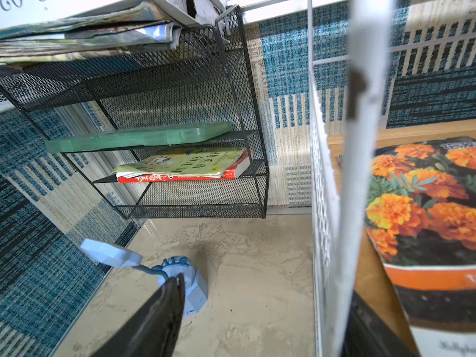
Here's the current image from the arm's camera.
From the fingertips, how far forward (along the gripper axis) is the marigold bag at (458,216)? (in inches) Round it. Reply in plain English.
In the pointing direction, the distance still to close between the jaws and the marigold bag at (458,216) is 1 inch.
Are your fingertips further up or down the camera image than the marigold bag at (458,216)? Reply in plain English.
The fingertips are further down in the camera image.
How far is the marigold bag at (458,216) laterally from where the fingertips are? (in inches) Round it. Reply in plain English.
Relative to the jaws, the side-to-side position of the marigold bag at (458,216) is 5 inches to the right.
